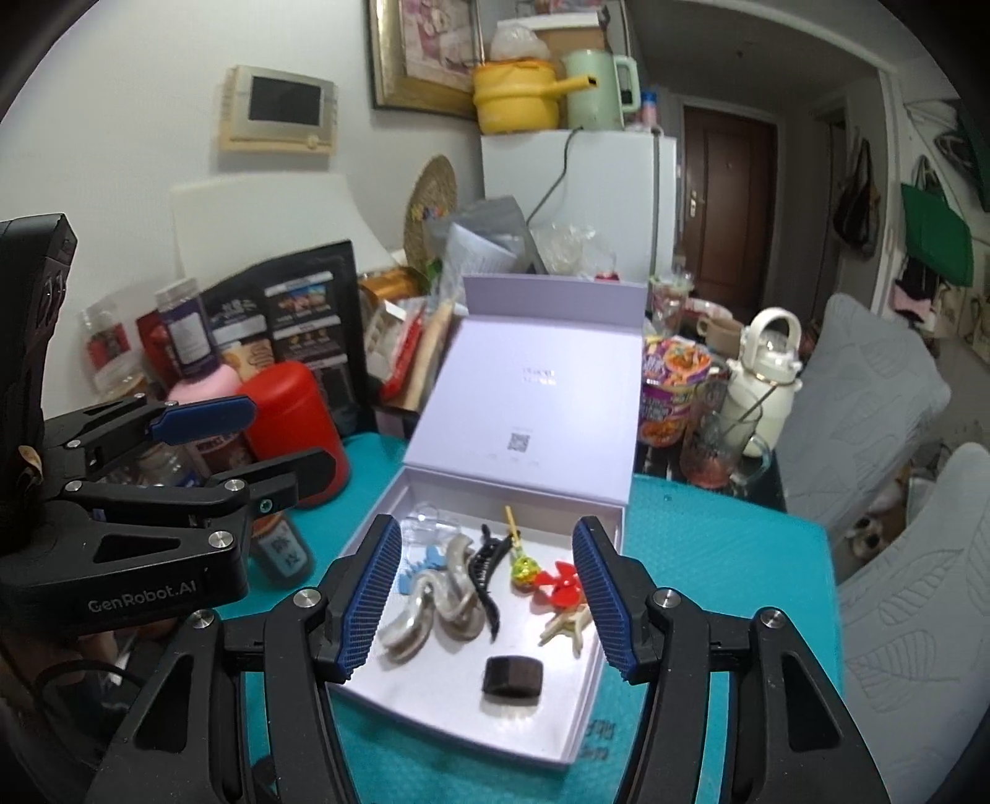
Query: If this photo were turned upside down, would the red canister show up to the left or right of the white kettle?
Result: Right.
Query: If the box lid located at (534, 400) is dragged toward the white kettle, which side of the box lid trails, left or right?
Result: Left.
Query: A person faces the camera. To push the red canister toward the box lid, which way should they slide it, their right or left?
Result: Left.
